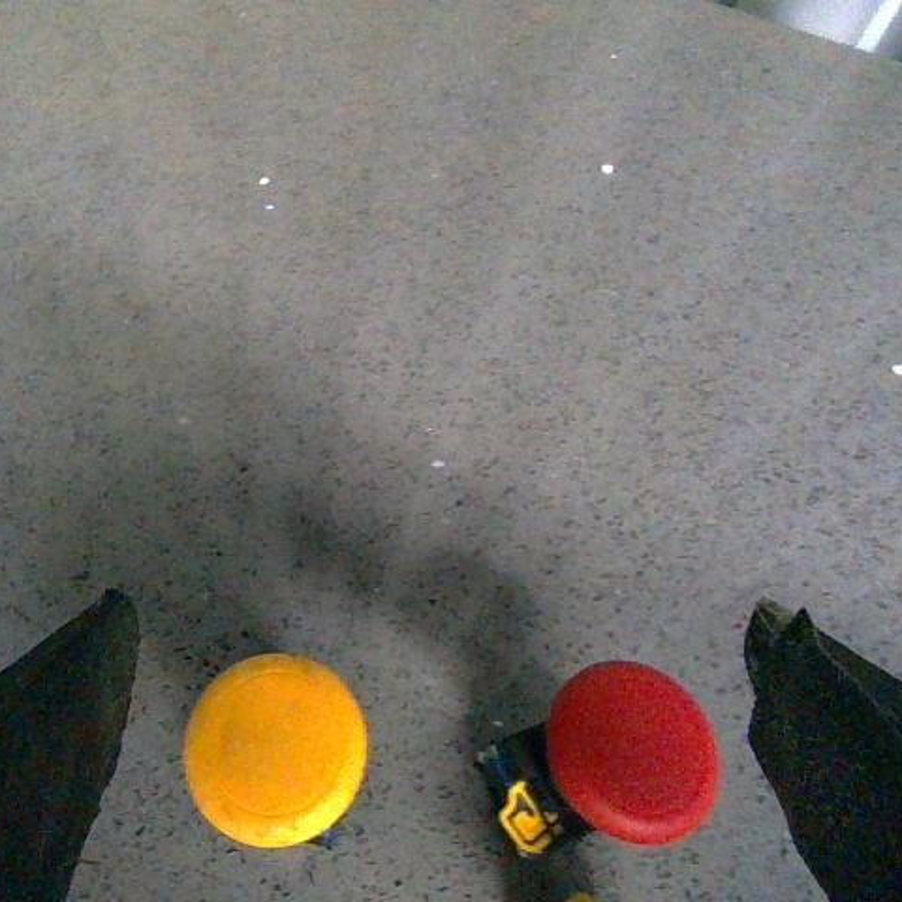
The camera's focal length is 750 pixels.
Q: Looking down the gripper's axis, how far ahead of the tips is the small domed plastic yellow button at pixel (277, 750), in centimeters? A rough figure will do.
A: The remaining forward travel before the fingers are even with the small domed plastic yellow button at pixel (277, 750) is 2 centimeters.
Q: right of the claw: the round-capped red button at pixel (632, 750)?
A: yep
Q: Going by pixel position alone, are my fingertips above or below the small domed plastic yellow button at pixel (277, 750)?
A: In the photo, the fingertips are above the small domed plastic yellow button at pixel (277, 750).
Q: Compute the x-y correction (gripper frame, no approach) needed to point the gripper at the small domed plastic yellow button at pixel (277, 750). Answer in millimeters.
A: The in-plane displacement from the gripper axis to the small domed plastic yellow button at pixel (277, 750) amounts to 27 millimeters left and 54 millimeters down.
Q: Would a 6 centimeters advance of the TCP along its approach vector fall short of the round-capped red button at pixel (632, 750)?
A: nope
